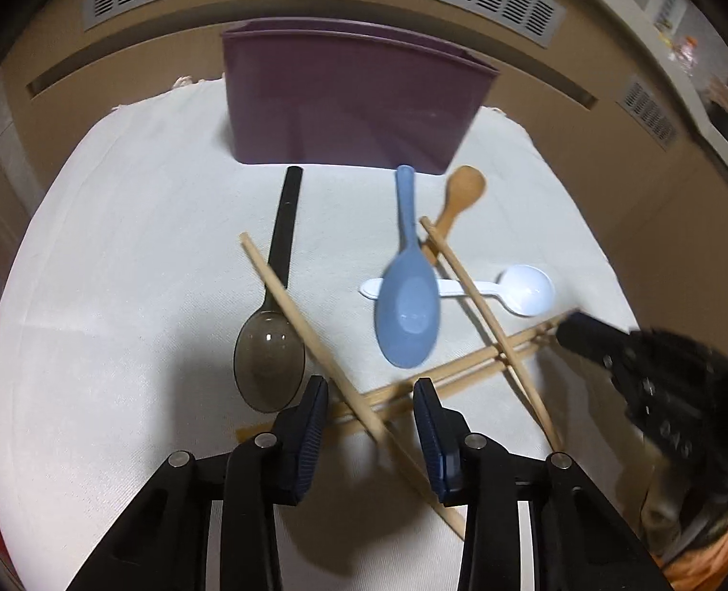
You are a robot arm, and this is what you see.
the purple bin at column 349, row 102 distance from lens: 6 inches
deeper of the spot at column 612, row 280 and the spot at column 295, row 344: the spot at column 612, row 280
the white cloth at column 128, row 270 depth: 5 inches
